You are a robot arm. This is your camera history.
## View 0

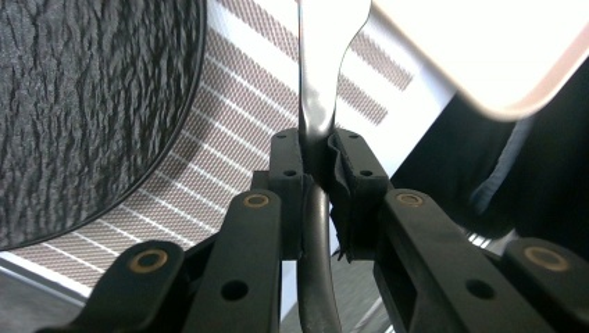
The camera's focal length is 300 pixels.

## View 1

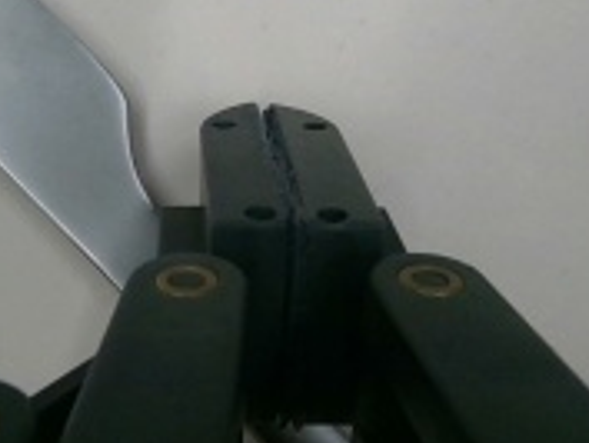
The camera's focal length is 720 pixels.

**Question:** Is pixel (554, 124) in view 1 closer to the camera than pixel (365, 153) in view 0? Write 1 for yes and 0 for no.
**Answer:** 0

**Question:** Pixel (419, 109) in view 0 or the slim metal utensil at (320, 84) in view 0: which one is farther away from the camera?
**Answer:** Pixel (419, 109) in view 0.

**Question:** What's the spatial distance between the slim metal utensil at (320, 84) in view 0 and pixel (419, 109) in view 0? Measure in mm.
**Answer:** 104 mm.

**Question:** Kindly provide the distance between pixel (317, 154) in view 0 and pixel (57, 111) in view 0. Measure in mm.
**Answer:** 125 mm.

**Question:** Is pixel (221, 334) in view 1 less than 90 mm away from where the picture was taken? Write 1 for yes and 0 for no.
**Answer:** 1

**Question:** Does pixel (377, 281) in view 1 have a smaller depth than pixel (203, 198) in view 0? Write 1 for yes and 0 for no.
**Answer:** 1

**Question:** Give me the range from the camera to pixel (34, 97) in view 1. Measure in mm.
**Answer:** 106 mm.

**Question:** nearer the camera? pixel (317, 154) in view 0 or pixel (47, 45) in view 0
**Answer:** Pixel (317, 154) in view 0.

